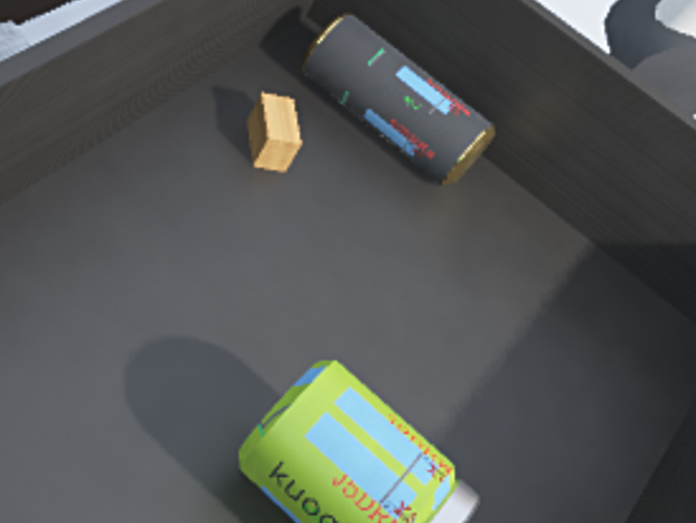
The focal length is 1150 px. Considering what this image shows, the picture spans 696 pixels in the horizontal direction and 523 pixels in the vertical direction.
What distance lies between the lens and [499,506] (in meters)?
0.665

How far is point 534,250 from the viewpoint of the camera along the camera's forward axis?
0.814 metres

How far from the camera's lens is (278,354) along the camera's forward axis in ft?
2.170

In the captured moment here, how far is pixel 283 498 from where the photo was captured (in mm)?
568

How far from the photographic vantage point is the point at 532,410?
0.721 meters

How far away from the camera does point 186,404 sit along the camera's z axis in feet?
2.012

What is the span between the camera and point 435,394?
27.36 inches
